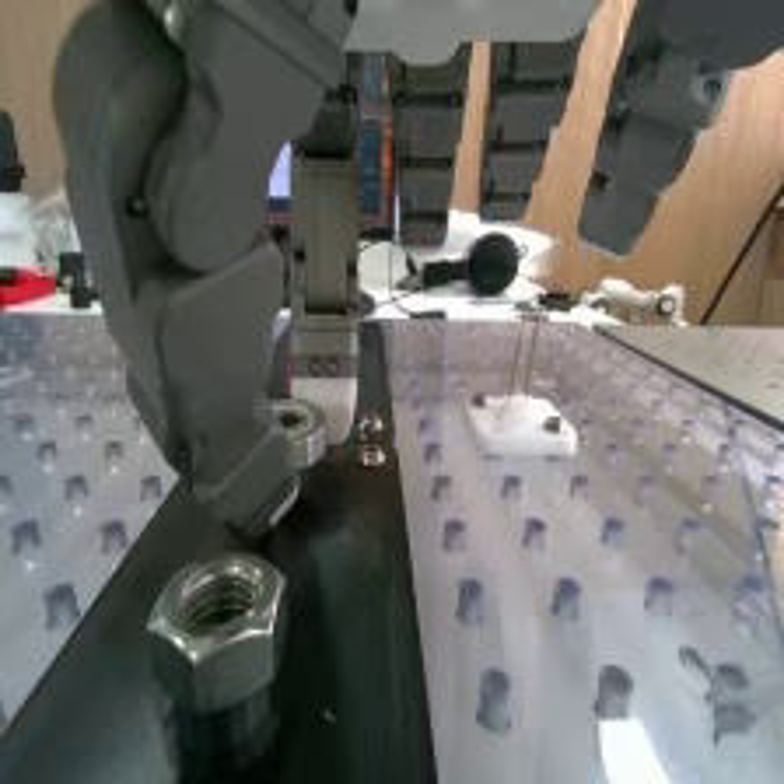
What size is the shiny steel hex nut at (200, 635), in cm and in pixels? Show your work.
Actual size ≈ 1.9 cm
Edge pixels: (148, 635), (281, 635)
Size in the image = 281 - 148 = 133 px
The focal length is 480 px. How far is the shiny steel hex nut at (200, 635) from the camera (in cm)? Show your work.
Depth = focal length × actual size / size in the image = 480 × 1.9 / 133 = 6.9 cm
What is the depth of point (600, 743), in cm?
8.5
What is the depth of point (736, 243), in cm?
269.7
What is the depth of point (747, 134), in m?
2.595
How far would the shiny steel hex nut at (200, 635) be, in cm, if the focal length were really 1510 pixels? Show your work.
Depth = focal length × actual size / size in the image = 1510 × 1.9 / 133 = 21.6 cm
